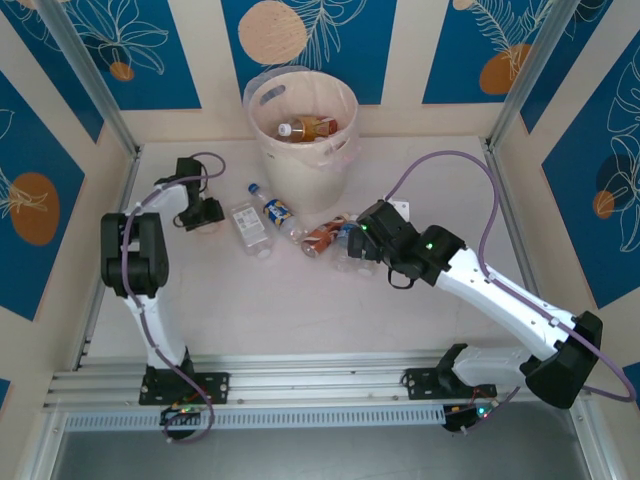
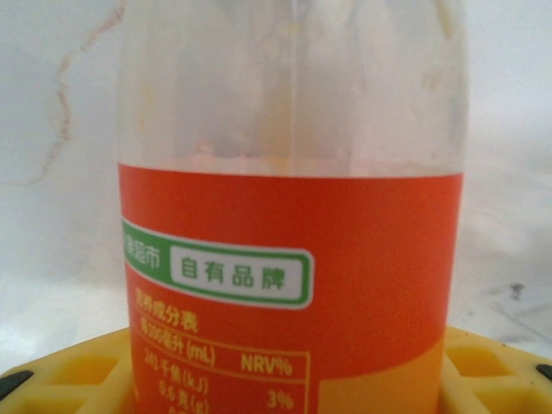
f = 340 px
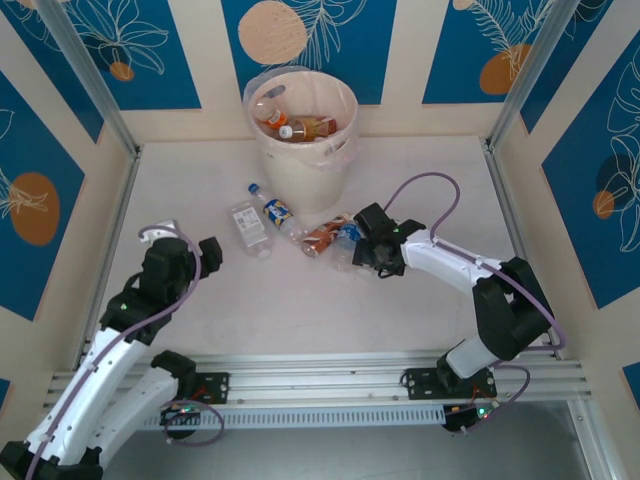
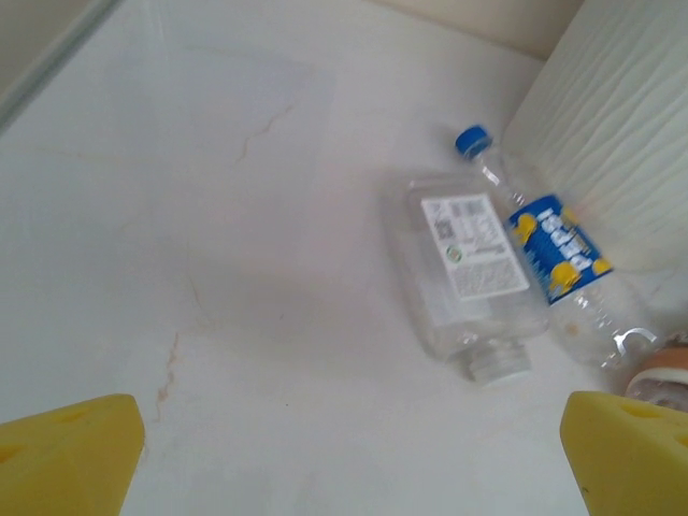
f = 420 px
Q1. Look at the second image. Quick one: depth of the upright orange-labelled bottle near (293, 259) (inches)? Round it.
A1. 2 in

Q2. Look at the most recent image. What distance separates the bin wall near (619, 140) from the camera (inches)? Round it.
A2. 12 in

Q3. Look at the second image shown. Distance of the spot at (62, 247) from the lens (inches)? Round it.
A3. 4 in

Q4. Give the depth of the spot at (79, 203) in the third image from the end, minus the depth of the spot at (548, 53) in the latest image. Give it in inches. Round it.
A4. -17 in

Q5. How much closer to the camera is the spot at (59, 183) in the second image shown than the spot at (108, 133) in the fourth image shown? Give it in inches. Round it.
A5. 10 in

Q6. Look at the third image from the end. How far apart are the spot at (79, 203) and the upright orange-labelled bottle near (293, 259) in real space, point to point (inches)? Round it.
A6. 3 in

